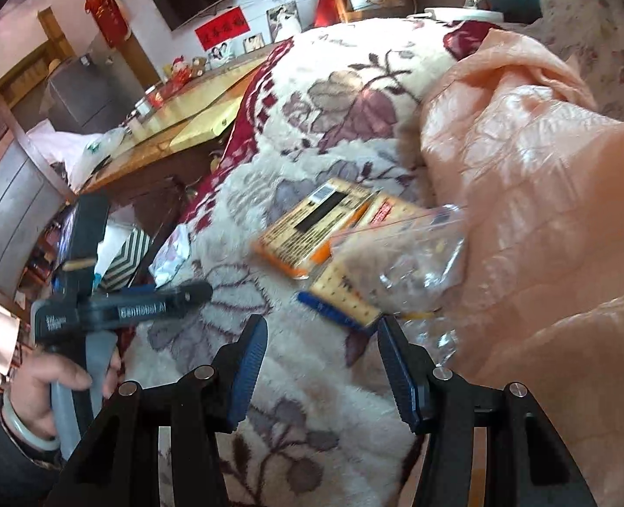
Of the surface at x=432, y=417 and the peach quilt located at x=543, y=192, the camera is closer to the surface at x=432, y=417.
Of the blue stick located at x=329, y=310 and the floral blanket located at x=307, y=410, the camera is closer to the floral blanket.
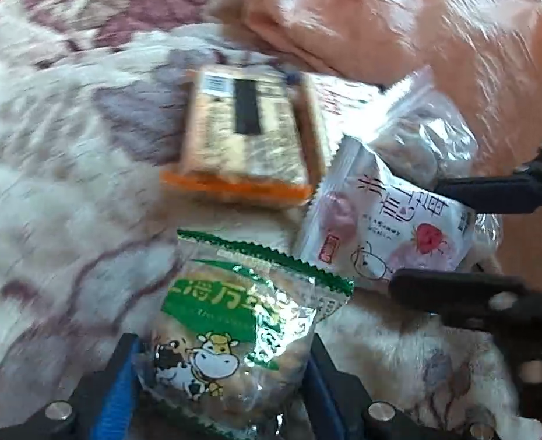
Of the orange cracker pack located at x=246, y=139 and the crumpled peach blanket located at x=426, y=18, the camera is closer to the orange cracker pack.
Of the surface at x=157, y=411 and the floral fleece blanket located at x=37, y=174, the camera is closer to the surface at x=157, y=411.
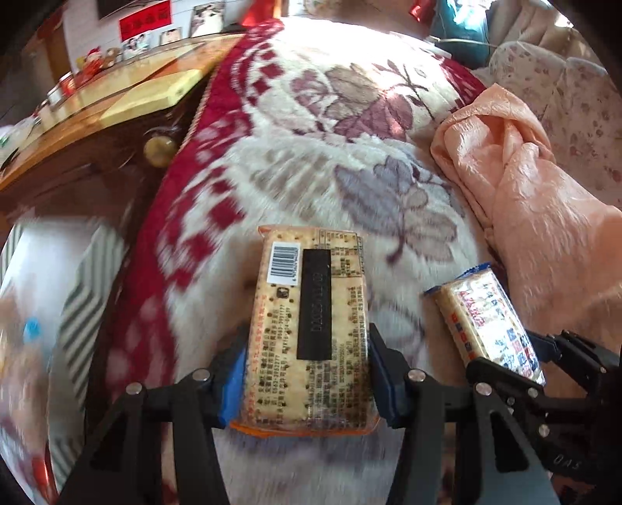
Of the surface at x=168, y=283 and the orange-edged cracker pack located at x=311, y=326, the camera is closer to the orange-edged cracker pack located at x=311, y=326.
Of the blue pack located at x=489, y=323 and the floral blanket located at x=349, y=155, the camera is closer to the blue pack.
